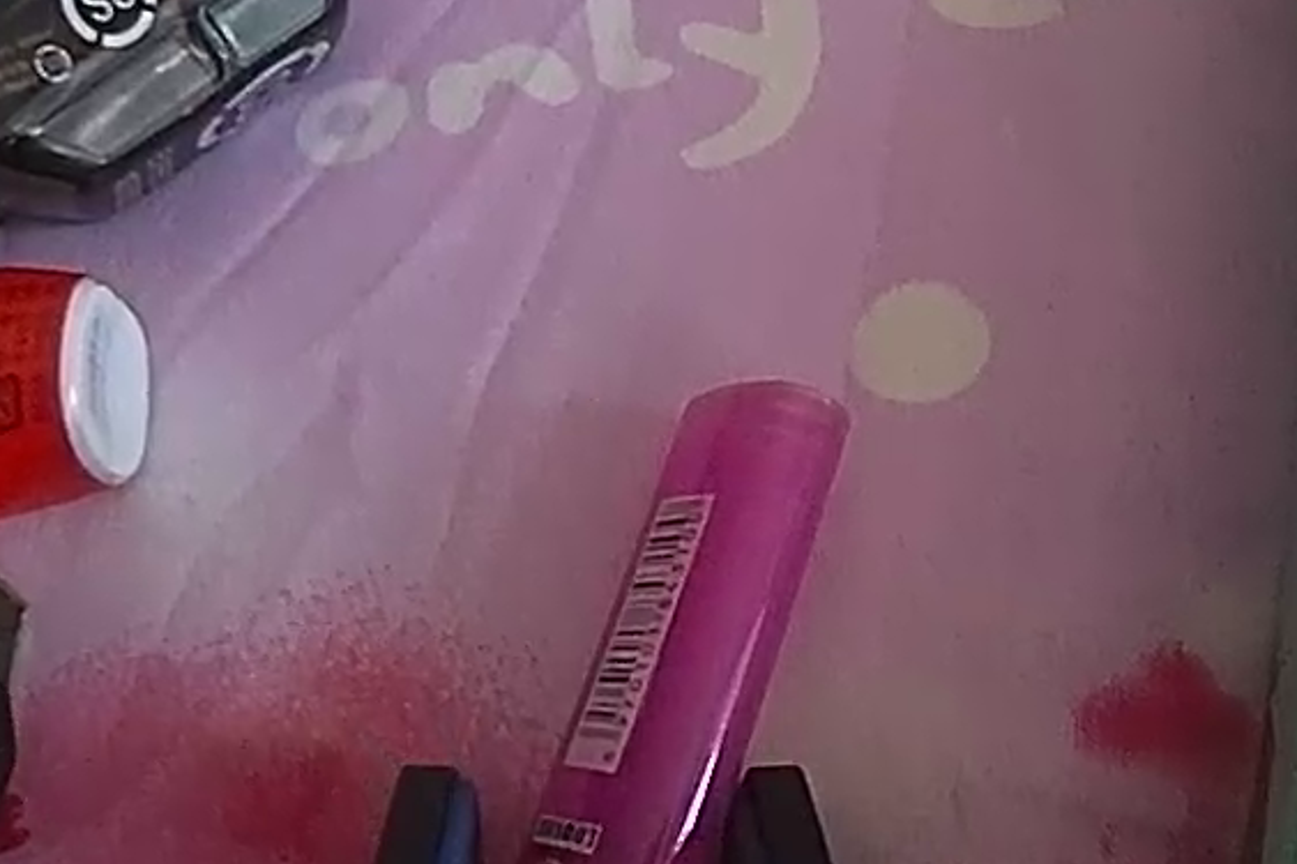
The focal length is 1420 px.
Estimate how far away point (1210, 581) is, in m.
0.13
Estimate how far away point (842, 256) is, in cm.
14.6
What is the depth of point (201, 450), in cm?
14.6
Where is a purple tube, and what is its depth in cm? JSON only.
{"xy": [620, 855], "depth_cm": 11.3}
